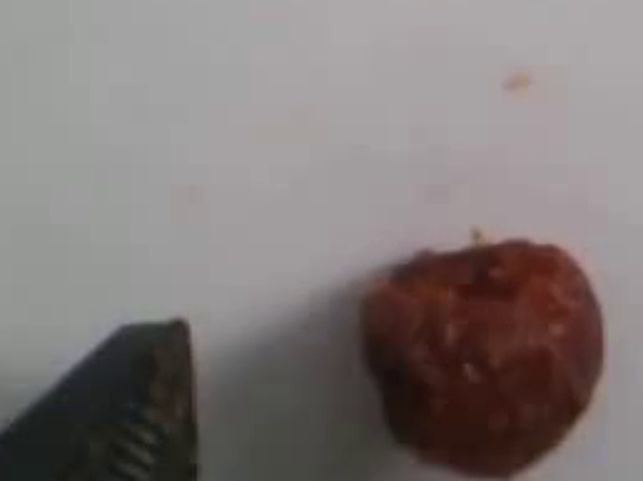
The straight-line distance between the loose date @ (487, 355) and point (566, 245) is 2.4 cm.
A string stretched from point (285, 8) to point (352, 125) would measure 1.5 cm.
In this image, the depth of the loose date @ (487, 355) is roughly 12.0 cm.
